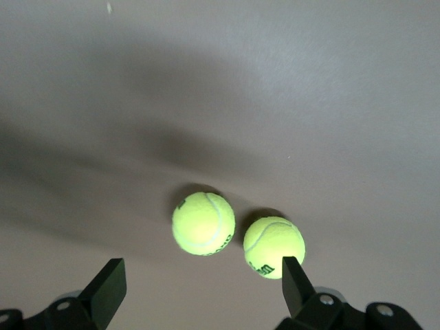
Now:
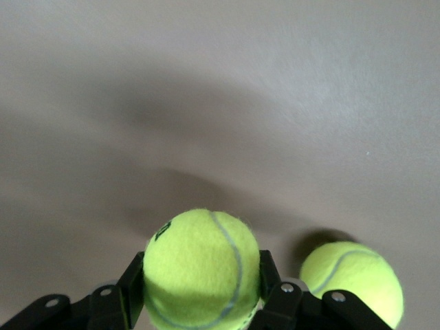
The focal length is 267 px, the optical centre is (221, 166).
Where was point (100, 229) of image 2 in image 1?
[107, 212]
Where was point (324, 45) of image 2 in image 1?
[255, 88]
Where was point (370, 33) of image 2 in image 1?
[286, 80]
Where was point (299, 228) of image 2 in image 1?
[245, 208]
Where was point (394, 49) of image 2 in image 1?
[302, 90]
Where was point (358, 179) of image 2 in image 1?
[283, 174]
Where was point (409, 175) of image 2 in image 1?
[317, 171]
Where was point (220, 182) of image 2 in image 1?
[190, 178]
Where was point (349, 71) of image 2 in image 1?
[273, 105]
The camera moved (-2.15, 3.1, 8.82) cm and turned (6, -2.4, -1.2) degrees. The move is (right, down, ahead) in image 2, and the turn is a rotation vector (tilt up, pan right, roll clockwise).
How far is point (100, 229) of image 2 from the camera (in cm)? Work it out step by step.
Match in image 1: (107, 212)
Lens distortion: small
Corrected for the turn = (107, 212) rotated by (-6, 2.4, 1.2) degrees = (116, 238)
Shift in x = 116 - 100 = 16 px
Pixels from centre = 116 - 221 = -105 px
Depth = (focal length * move right - pixels from centre * move ahead) / shift = (267 * (-2.15) - (-105) * 8.82) / 16 = (-574.05 - (-926.1)) / 16 = 352.05 / 16 = 22.0 cm
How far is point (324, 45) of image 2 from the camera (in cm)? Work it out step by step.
Match in image 1: (255, 88)
Lens distortion: small
Corrected for the turn = (255, 88) rotated by (-6, 2.4, 1.2) degrees = (267, 118)
Shift in y = 118 - 45 = 73 px
Pixels from centre = 118 - 166 = -48 px
Depth = (focal length * move down - pixels from centre * move ahead) / shift = (267 * 3.1 - (-48) * 8.82) / 73 = (827.7 - (-423.36)) / 73 = 1251.06 / 73 = 17.1 cm
